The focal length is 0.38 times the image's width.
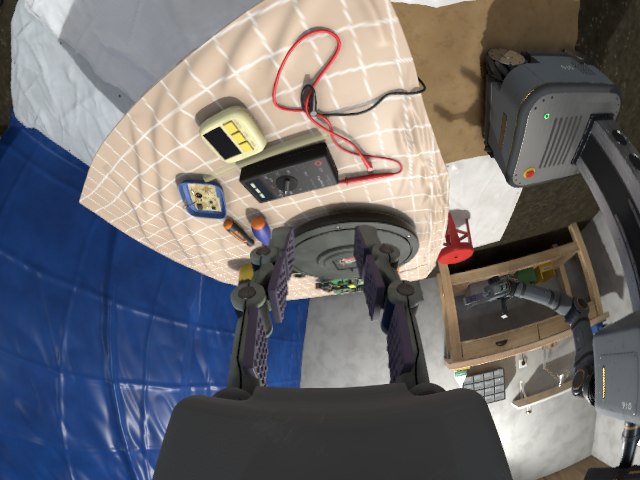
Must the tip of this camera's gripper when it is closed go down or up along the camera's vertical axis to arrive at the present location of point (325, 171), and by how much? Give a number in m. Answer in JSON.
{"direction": "up", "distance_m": 0.089}

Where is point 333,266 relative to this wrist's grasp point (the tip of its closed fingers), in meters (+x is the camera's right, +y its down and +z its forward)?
(0.026, 0.047, 0.369)

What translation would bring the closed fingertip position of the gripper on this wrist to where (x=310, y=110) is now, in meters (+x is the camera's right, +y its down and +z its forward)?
(-0.012, -0.135, 0.072)

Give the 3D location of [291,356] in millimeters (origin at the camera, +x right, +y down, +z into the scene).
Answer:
(-286, 1168, 2217)

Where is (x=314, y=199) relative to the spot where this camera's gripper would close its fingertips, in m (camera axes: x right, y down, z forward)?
(-0.011, -0.071, 0.224)

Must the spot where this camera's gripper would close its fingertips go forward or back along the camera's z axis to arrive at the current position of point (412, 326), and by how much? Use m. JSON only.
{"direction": "back", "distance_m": 0.062}

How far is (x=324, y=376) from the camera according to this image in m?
2.278

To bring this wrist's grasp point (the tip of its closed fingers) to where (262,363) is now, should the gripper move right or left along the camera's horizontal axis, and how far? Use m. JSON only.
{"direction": "left", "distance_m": 0.024}

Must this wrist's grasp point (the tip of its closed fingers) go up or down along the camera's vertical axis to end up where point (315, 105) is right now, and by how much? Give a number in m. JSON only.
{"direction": "up", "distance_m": 0.137}

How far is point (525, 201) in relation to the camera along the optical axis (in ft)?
3.492

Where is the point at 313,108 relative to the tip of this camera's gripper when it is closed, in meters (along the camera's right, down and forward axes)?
(-0.009, -0.136, 0.068)

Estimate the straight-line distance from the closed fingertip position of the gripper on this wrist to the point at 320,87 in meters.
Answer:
0.167

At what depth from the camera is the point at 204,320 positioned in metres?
1.451

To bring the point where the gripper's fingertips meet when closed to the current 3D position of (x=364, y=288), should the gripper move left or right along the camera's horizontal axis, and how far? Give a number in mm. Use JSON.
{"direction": "right", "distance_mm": 21}

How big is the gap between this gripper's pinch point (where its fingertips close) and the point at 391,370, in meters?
0.077

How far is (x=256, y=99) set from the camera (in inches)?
8.18

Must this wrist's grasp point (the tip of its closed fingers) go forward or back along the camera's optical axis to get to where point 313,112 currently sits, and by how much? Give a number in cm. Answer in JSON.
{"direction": "forward", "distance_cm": 7.3}

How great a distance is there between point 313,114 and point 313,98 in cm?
2.0
